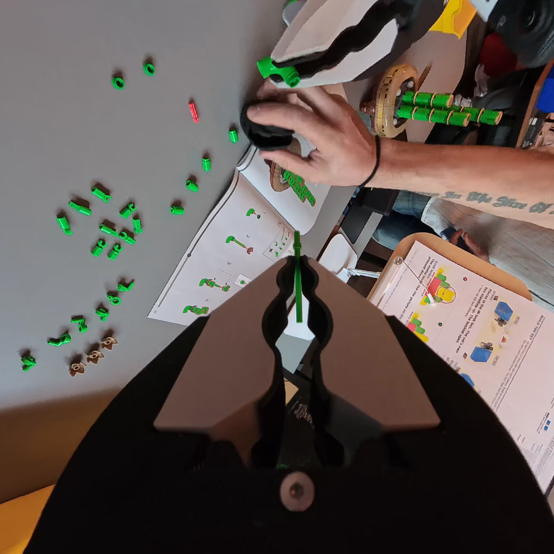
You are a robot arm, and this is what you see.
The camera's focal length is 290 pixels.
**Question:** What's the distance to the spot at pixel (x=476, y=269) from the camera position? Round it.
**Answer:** 46cm.

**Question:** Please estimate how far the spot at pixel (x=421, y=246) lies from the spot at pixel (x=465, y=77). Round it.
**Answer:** 293cm.

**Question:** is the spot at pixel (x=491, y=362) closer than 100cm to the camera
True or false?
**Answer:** True.

